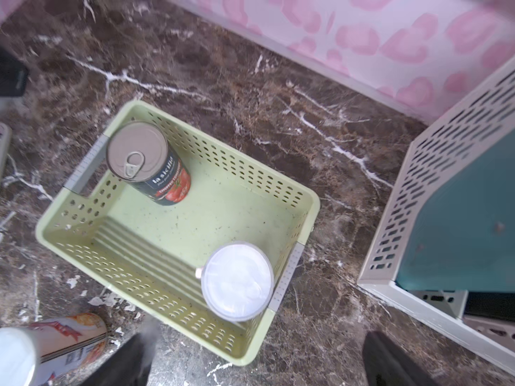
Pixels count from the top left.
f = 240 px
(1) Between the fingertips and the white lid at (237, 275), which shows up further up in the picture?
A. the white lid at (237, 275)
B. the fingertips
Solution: A
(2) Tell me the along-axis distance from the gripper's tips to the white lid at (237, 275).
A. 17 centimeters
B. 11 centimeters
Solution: B
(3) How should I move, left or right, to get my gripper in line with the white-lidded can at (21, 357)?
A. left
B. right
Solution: A
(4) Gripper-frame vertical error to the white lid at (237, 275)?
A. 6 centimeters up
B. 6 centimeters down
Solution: B
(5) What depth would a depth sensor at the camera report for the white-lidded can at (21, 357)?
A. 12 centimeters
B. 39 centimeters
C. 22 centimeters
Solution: C
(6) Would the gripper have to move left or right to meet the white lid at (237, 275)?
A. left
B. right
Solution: A
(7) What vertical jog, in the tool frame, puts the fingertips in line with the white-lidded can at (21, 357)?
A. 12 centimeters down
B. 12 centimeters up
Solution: A
